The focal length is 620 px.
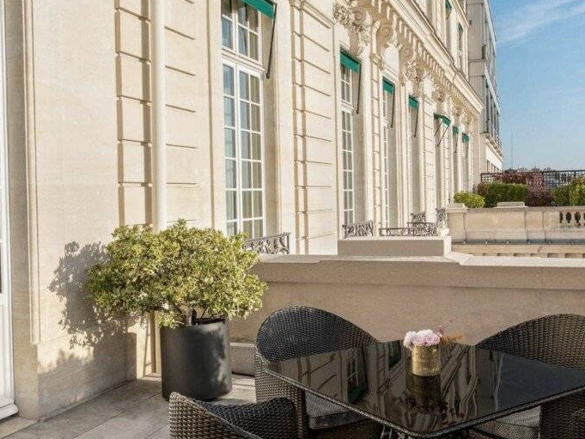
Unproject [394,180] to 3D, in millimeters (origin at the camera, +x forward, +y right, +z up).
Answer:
(14601, 2416, 916)

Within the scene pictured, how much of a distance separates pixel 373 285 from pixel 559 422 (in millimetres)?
2241

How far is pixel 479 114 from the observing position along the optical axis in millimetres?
33681

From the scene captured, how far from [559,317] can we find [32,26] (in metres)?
3.86

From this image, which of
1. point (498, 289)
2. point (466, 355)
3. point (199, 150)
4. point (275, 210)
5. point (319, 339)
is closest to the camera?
point (466, 355)

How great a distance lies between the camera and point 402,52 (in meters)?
14.7

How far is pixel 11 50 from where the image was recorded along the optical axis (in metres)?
4.20

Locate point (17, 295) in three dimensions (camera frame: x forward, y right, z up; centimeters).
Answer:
(424, -191, -53)

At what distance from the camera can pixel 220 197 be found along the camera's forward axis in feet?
21.4

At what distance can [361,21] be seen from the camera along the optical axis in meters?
11.4

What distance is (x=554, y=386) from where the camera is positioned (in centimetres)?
267

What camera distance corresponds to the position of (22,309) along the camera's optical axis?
424 cm

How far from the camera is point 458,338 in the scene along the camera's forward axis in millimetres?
2890

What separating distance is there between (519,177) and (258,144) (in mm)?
25184

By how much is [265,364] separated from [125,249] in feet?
5.80

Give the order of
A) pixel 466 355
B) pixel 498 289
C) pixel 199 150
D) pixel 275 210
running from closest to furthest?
1. pixel 466 355
2. pixel 498 289
3. pixel 199 150
4. pixel 275 210

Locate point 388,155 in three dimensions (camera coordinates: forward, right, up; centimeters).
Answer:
(1449, 226, 152)

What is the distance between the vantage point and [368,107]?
11.9 meters

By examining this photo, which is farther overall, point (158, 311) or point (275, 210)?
point (275, 210)

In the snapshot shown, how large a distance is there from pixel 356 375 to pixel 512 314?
6.96 ft

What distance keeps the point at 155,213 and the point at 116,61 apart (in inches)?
51.9

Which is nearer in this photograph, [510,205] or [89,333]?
[89,333]

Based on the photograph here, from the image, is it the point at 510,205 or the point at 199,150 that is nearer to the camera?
the point at 199,150
